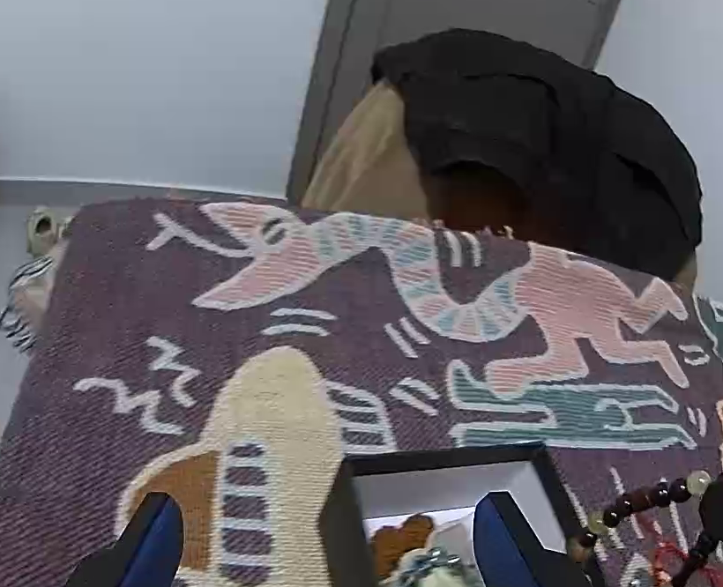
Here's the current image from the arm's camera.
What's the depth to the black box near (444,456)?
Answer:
Roughly 0.234 metres
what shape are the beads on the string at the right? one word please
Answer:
round
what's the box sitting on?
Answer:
it's on a purple woven cloth with cartoonish figures on it.
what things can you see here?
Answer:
there's an open box with small items inside, a patterned woven cloth, a beaded string, and some dark fabric draped over something tan.
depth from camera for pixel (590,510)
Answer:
Roughly 0.294 metres
